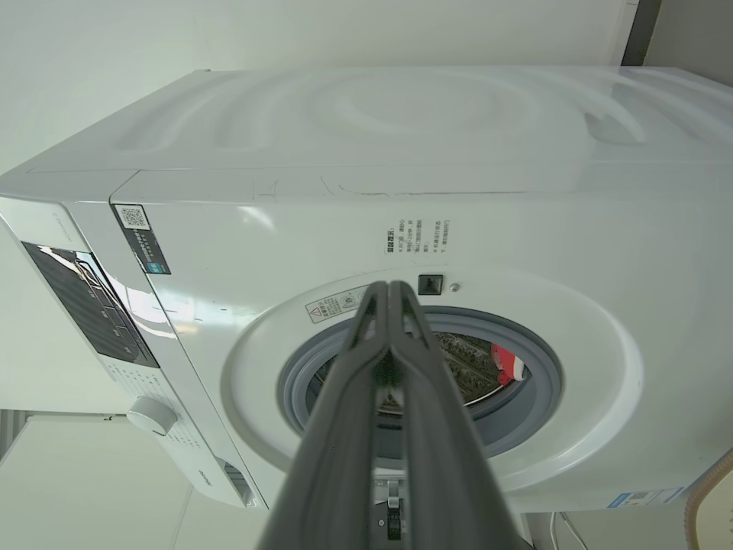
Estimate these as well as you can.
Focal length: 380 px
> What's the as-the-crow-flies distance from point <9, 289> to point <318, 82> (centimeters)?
110.9 cm
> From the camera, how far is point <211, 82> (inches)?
23.4 in
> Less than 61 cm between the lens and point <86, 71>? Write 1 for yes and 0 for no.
0
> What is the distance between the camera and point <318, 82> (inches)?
23.1 in
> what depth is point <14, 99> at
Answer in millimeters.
796 mm
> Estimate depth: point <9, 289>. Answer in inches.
42.2 in
